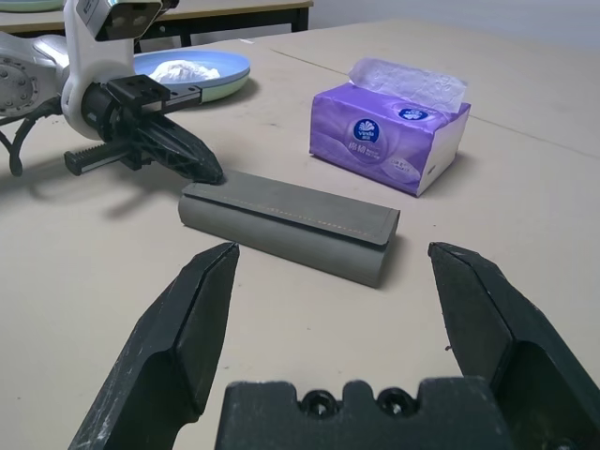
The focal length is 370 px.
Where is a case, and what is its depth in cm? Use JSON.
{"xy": [292, 230], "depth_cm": 25.2}
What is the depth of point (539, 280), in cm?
25.9
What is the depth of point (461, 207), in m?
0.33
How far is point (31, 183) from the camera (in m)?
0.32
